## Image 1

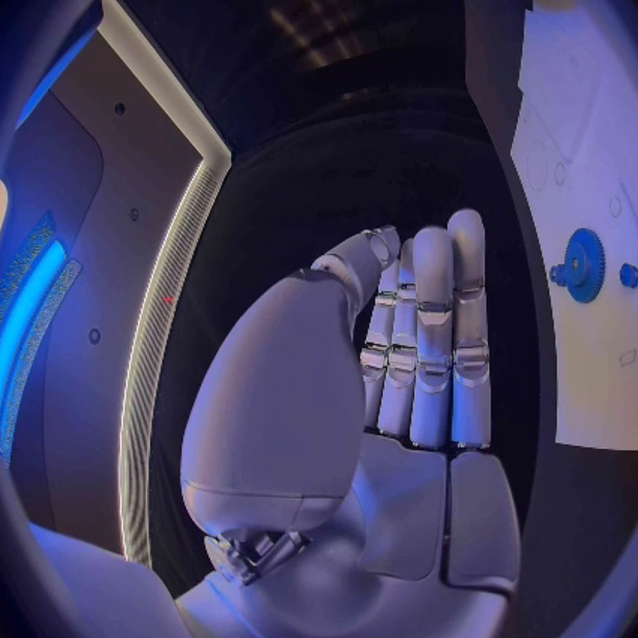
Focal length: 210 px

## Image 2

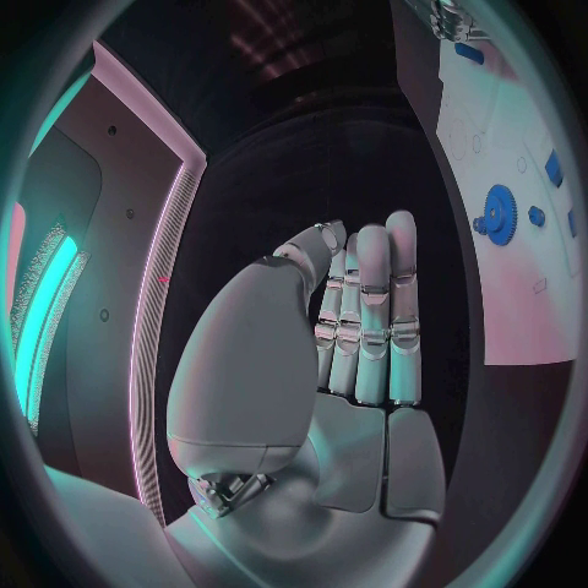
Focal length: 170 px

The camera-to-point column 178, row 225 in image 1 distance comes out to 1270 mm.
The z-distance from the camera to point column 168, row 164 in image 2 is 1169 mm.
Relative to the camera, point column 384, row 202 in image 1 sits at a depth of 611 mm.
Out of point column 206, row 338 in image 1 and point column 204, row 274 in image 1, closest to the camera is point column 206, row 338 in image 1.
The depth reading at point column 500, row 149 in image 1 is 249 mm.
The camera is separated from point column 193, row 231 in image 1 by 1357 mm.
